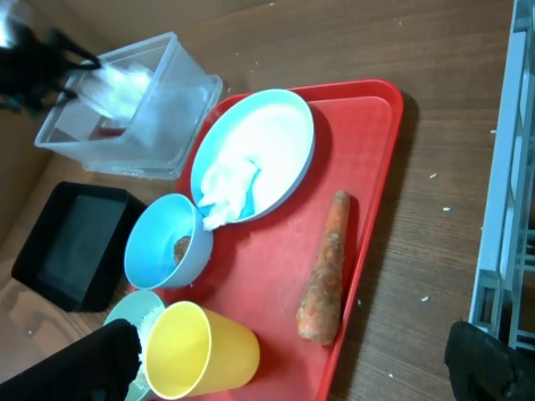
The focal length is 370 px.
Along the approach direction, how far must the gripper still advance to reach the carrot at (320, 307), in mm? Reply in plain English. The carrot at (320, 307) lies ahead of the gripper tips, along the gripper axis, by 170 mm.
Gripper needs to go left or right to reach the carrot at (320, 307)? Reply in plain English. Horizontally, the carrot at (320, 307) is offset from the gripper to the right.
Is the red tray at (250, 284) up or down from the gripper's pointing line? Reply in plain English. In the gripper frame, the vertical direction toward the red tray at (250, 284) is down.
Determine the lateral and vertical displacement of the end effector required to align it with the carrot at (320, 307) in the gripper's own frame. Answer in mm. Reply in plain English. In the gripper's frame, pointing the fingers straight at the carrot at (320, 307) calls for a shift of 24 mm right and 133 mm down.
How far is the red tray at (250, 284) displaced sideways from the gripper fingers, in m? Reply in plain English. The arm's lateral step to align the jaws with the red tray at (250, 284) is 0.044 m left.
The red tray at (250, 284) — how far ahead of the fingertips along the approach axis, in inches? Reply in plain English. Measured along the approach axis, the fingertips are short of the red tray at (250, 284) by 9.8 in.
